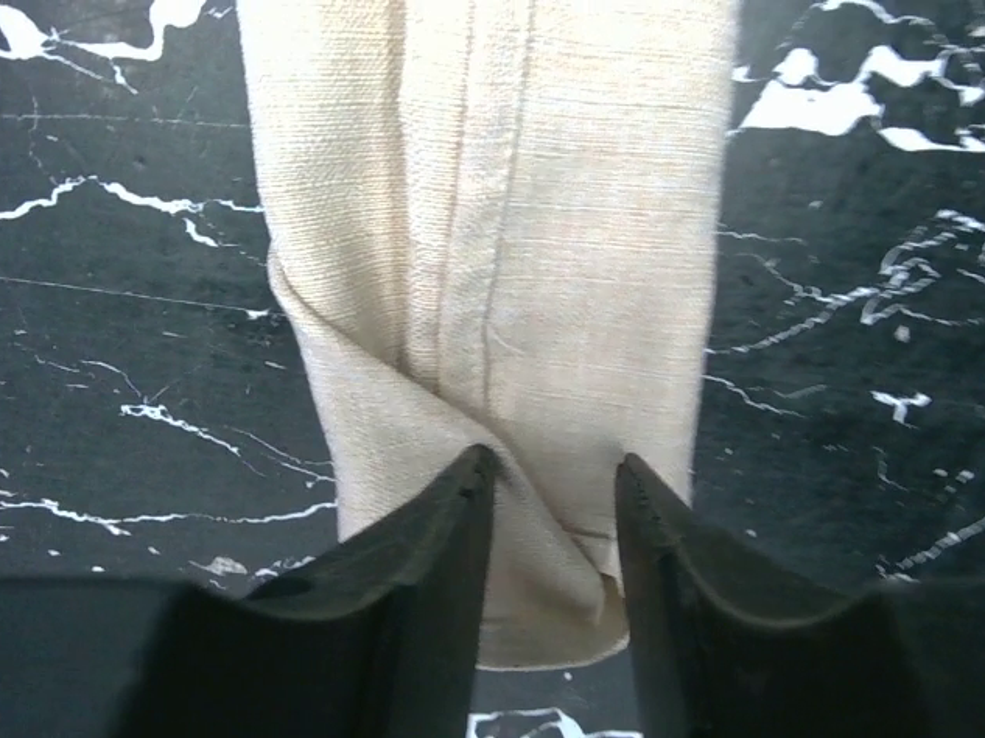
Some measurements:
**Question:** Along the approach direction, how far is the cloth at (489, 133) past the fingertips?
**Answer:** Approximately 1.3 inches.

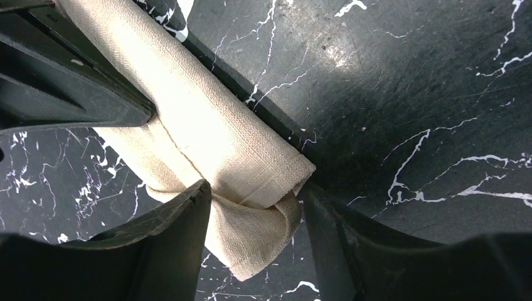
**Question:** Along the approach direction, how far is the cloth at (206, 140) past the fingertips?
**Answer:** Approximately 0.6 inches.

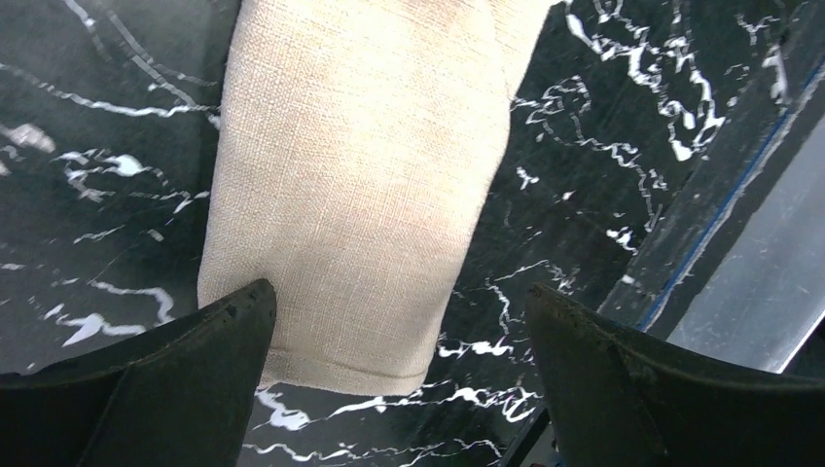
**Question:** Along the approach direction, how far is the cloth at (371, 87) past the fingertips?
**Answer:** Approximately 1.3 inches.

